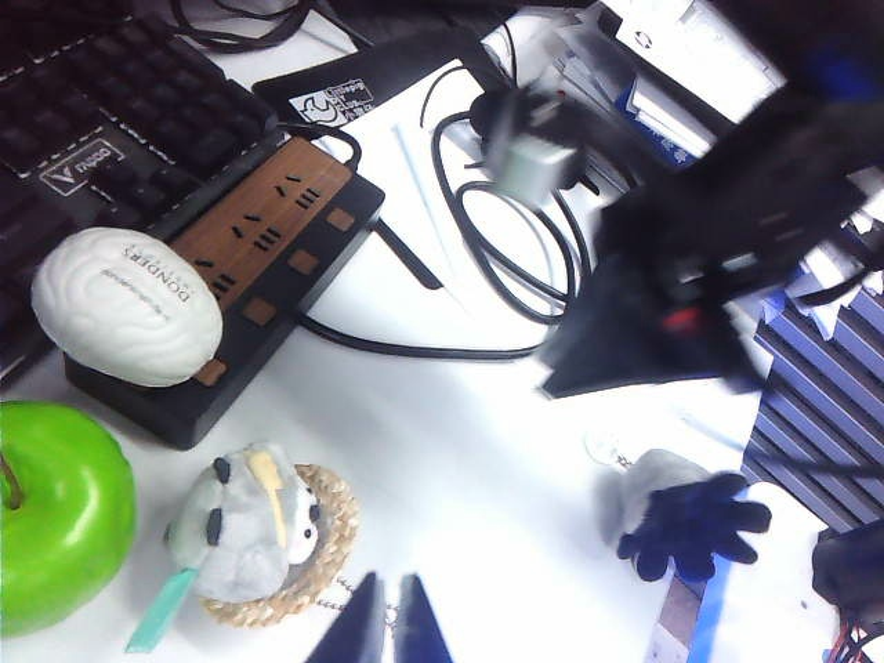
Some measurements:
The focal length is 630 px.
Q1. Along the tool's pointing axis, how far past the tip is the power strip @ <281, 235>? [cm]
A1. 27.0

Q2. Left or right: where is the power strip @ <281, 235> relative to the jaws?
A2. left

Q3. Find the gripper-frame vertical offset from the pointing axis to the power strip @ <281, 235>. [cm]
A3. down by 4.4

